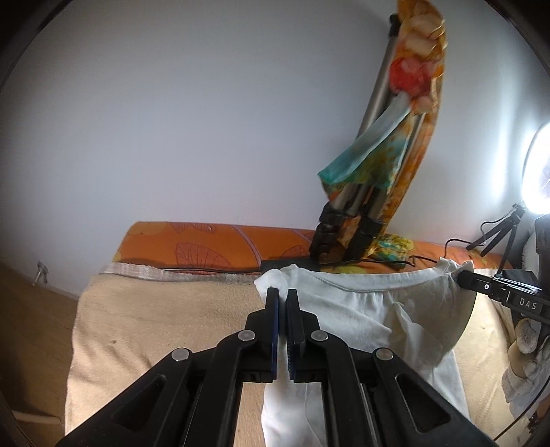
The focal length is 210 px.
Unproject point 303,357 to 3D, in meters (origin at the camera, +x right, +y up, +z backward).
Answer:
(0.009, -0.044, -0.067)

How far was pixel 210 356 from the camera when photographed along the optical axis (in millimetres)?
65

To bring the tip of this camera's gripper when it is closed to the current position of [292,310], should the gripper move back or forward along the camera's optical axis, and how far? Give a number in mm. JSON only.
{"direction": "back", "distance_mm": 40}

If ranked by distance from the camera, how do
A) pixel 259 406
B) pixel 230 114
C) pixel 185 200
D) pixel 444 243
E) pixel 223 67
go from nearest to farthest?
pixel 259 406
pixel 223 67
pixel 230 114
pixel 185 200
pixel 444 243

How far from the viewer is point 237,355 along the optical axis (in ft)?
0.207

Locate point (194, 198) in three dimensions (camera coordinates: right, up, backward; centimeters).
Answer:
(-10.5, 4.8, -25.2)

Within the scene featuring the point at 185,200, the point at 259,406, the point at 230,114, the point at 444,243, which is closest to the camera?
the point at 259,406

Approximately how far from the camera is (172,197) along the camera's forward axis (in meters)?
0.246

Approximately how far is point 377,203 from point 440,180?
0.165 m

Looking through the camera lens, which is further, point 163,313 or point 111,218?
point 111,218

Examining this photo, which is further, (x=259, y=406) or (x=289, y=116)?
(x=289, y=116)

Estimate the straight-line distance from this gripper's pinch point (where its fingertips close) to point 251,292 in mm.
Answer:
77

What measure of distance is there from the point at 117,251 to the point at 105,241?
0.116 m

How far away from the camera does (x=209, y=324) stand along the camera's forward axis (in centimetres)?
16.8

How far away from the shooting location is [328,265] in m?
0.250

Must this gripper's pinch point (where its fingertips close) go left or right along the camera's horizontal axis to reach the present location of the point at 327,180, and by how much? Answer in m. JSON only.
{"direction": "right", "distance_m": 0.042}

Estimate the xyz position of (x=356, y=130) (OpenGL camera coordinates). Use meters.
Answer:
(0.089, 0.118, -0.204)

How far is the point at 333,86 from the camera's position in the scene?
0.169 m

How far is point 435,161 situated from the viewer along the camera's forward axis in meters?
0.232

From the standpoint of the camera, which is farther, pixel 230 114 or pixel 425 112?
pixel 230 114

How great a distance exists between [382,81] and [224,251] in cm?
24.5

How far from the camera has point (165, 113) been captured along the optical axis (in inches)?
6.84

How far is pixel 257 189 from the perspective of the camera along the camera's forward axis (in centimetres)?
25.2

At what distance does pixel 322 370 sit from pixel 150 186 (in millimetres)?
269

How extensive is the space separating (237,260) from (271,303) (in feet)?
0.488

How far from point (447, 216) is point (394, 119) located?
28.5 centimetres

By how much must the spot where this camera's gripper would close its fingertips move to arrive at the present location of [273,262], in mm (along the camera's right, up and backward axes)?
(-4, 5, -105)
